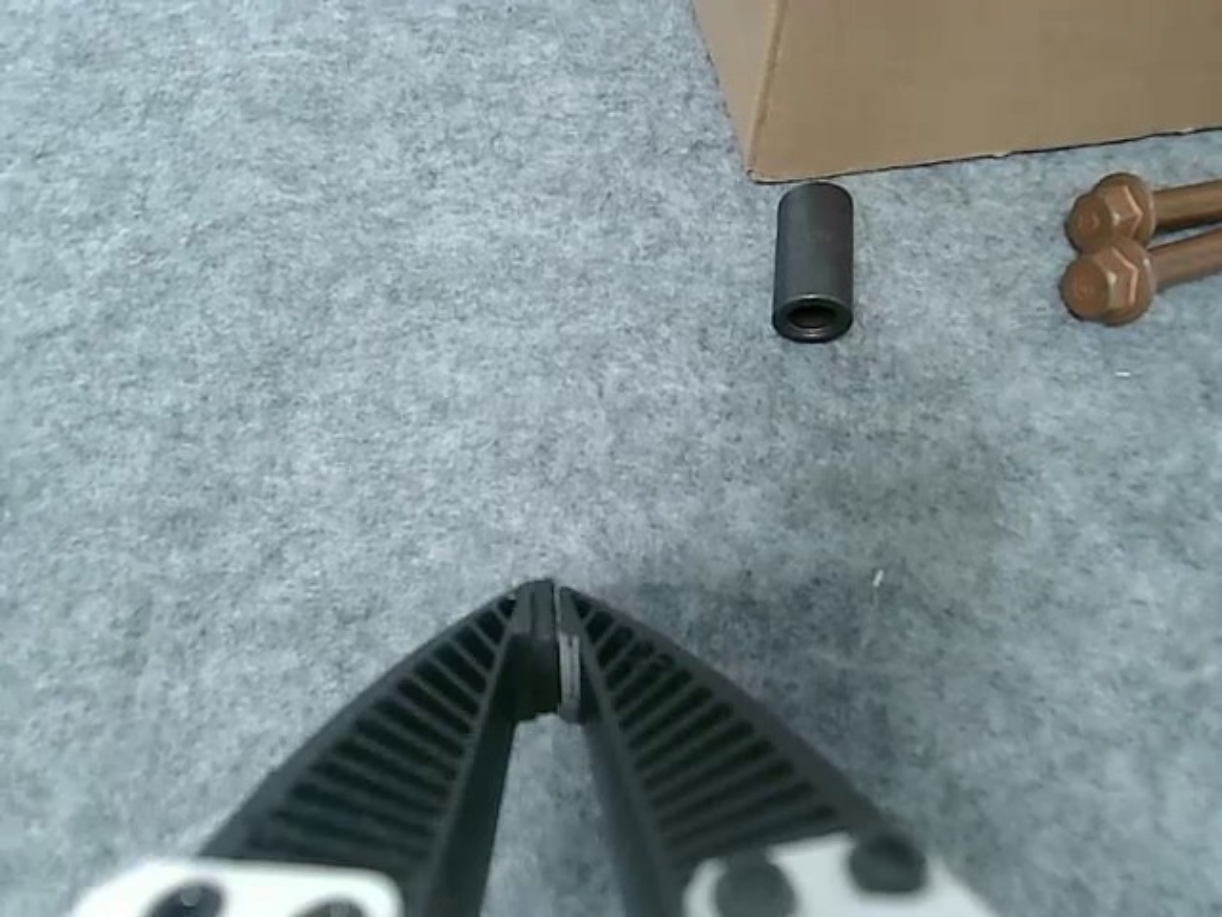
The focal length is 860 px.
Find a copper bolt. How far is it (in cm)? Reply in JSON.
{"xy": [1121, 205], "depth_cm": 20.2}
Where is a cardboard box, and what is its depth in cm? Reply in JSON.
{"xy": [833, 85], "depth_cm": 20.1}
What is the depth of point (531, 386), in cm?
20.0
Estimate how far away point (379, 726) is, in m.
0.10
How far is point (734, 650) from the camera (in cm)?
17.2
